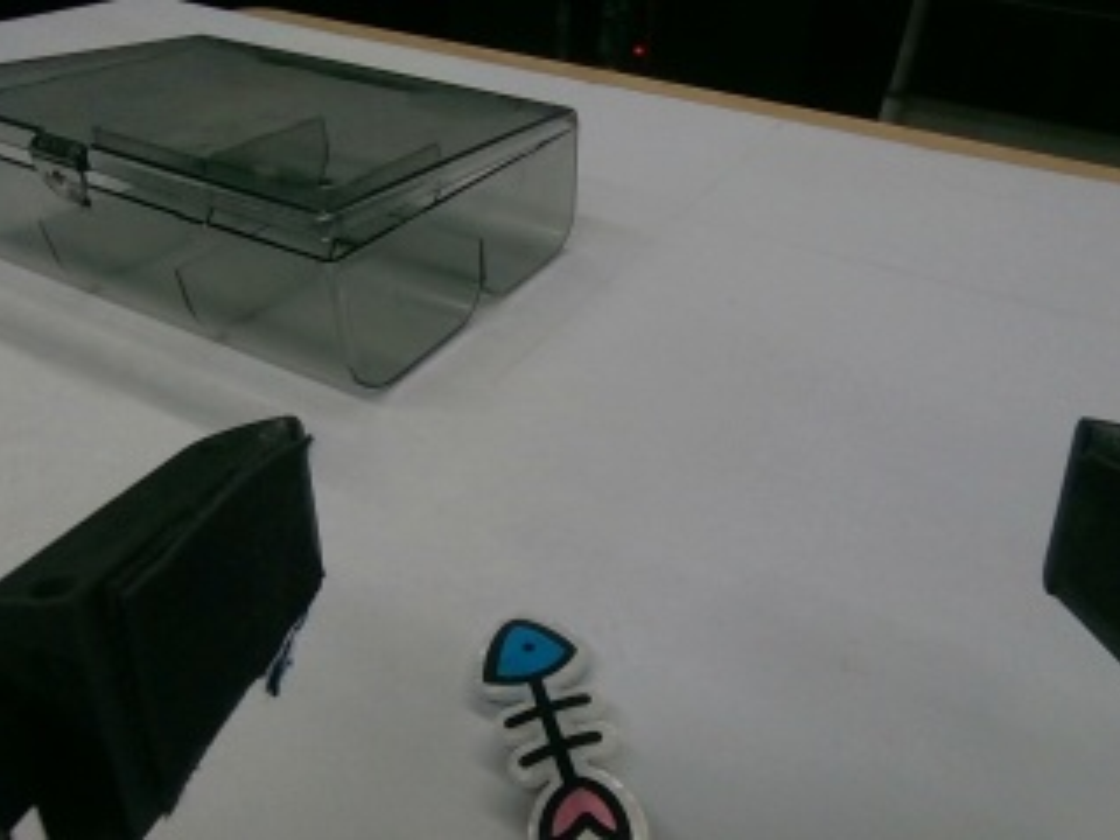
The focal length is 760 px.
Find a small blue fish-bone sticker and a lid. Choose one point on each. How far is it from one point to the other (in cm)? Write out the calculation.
Small blue fish-bone sticker: pixel (533, 652), depth: about 14.5 cm
Lid: pixel (110, 96), depth: about 28.7 cm
Gap across the image: about 24.4 cm
Depth gap = 28.7 - 14.5 = 14.2 cm
Total distance = sqrt(gap across the image^2 + depth gap^2) = sqrt(24.4^2 + 14.2^2) = 28.2 cm
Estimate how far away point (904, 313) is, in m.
0.261
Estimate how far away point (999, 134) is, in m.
1.516
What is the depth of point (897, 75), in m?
1.503
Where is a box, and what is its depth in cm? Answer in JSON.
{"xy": [295, 201], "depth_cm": 17.9}
